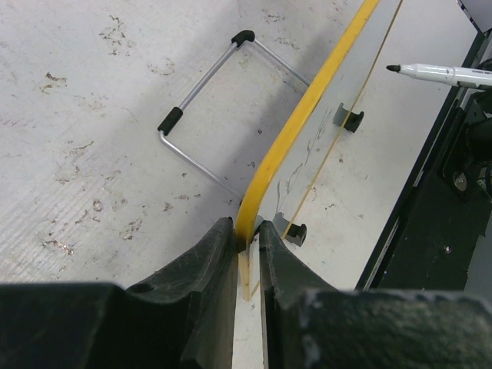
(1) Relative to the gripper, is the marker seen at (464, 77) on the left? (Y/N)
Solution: N.
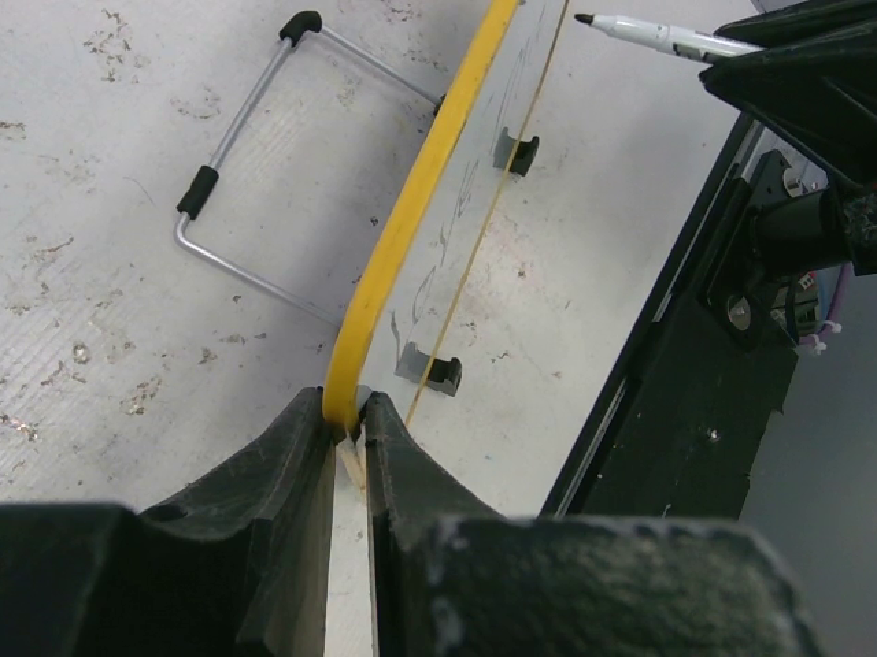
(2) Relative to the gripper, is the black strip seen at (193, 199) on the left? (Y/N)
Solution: Y.
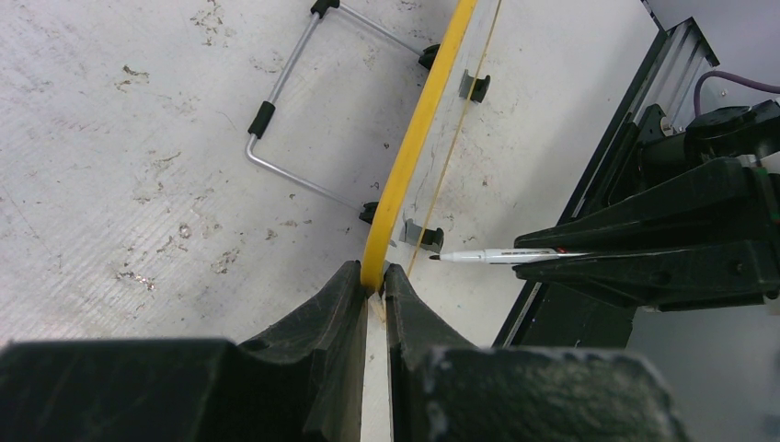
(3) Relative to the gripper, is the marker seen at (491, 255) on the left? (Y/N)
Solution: N.
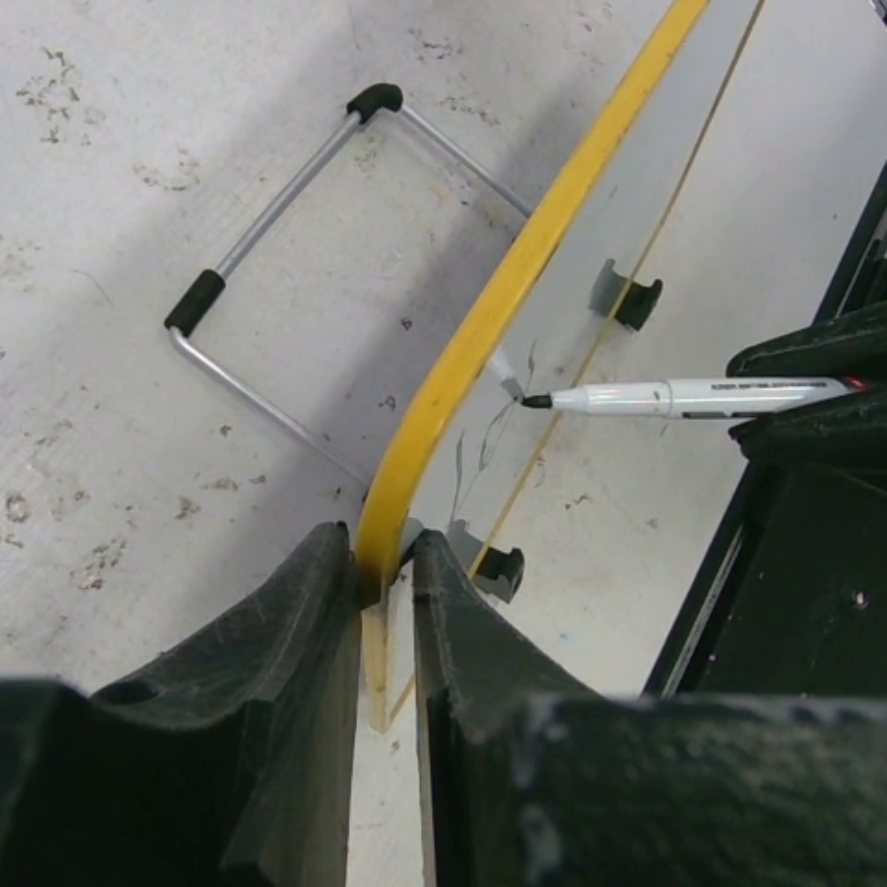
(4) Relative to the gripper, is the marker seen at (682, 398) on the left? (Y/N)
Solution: N.
